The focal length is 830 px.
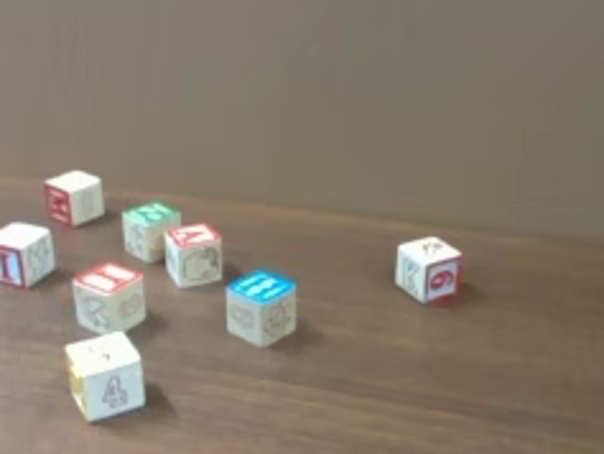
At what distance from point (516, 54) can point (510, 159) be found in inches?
3.03

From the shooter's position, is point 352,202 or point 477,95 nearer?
point 477,95

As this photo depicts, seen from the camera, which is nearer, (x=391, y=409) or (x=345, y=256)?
(x=391, y=409)

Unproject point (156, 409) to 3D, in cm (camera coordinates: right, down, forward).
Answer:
(-7.3, 9.3, 42.2)

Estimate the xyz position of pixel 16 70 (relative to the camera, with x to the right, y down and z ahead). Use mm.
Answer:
(-231, -127, 684)

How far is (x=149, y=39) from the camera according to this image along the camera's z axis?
64.2 cm

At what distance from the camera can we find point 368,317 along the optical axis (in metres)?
0.504

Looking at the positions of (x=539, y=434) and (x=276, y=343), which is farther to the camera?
(x=276, y=343)

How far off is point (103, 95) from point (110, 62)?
29 mm

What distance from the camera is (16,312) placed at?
512 mm

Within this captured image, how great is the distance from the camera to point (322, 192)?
65.6 cm

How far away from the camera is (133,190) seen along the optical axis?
0.689m

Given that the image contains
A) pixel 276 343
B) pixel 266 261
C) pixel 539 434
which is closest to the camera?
pixel 539 434

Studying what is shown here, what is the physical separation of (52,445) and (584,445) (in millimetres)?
257

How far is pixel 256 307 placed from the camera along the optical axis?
0.468 m

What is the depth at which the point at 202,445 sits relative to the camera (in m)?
0.397

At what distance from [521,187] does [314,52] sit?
18.2cm

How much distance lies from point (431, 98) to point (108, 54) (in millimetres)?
255

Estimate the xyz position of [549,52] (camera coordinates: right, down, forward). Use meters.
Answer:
(0.171, -0.120, 0.563)

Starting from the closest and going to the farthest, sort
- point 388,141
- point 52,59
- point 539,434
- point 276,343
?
point 539,434
point 276,343
point 388,141
point 52,59

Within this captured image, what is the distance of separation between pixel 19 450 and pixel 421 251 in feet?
0.858

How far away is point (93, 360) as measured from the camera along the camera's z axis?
409mm

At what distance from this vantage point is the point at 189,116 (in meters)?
0.659
